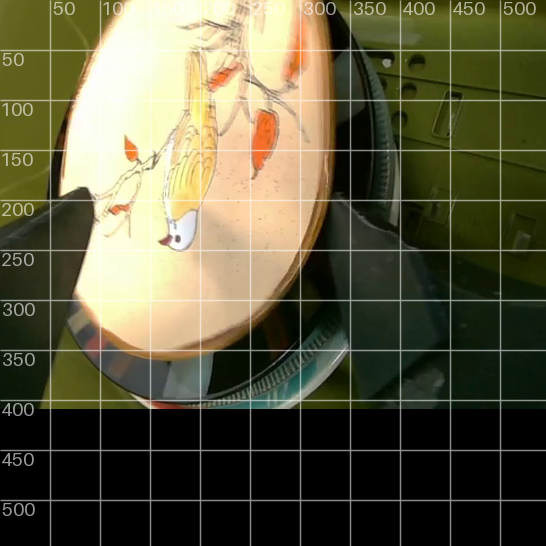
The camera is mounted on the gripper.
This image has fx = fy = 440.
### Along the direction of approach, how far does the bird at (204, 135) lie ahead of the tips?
Still 5 cm.

